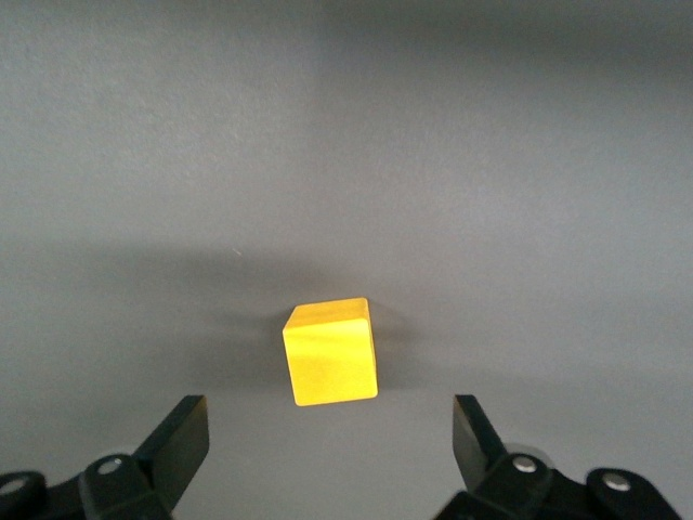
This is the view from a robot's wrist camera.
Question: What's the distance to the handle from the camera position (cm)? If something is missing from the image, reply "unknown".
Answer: unknown

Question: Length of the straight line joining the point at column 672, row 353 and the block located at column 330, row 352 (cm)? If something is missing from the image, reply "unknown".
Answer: 24.3 centimetres

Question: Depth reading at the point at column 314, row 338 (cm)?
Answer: 24.0 centimetres

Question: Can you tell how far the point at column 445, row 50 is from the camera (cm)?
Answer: 26.2 centimetres

